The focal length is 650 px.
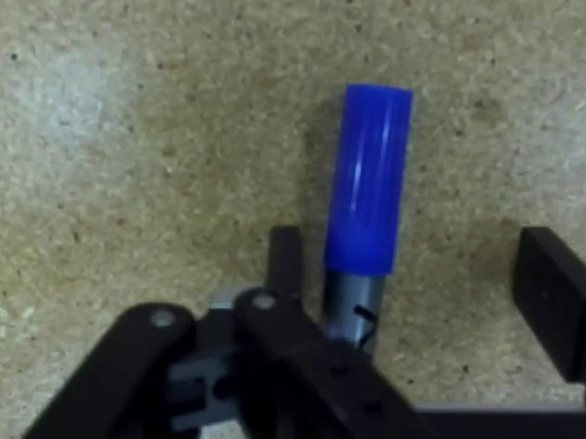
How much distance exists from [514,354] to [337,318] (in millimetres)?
58

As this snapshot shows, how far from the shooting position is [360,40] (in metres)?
0.17

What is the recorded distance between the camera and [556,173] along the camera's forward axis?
178 mm

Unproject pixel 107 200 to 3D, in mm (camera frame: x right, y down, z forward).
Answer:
(-49, -5, 170)

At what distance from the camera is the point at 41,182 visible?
0.17m

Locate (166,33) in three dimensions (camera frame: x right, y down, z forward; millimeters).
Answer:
(-32, -48, 164)

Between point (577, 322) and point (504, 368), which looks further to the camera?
point (504, 368)

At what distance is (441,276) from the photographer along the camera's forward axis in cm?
18.1

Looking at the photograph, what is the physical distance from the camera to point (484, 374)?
187 millimetres

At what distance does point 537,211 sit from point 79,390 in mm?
132

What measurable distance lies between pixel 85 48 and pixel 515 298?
13.0 centimetres

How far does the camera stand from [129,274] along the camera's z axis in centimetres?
17.4

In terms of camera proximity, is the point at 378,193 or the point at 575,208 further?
the point at 575,208

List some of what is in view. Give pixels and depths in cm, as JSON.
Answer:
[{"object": "cap", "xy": [370, 182], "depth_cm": 15.9}]

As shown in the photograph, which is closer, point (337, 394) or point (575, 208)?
point (337, 394)

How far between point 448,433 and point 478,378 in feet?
0.34

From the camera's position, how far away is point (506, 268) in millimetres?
181

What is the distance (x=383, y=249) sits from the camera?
16.2 centimetres
